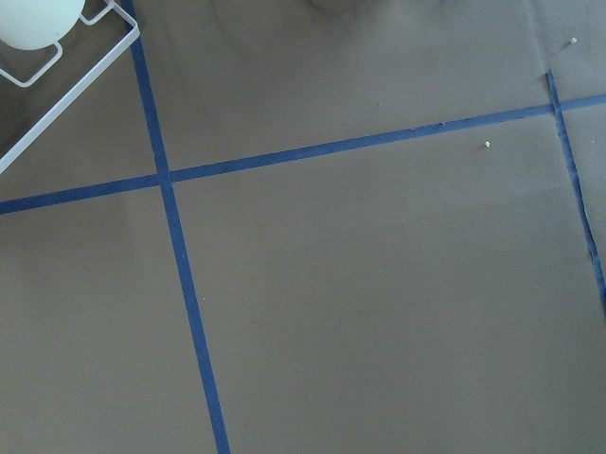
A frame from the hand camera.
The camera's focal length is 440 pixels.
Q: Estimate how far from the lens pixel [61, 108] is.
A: about 14.0in
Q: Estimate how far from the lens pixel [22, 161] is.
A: about 13.8in
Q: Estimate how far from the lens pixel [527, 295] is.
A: about 17.2in
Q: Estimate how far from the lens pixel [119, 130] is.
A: about 14.5in
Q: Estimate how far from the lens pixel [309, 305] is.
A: about 15.4in
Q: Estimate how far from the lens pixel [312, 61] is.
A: about 16.1in
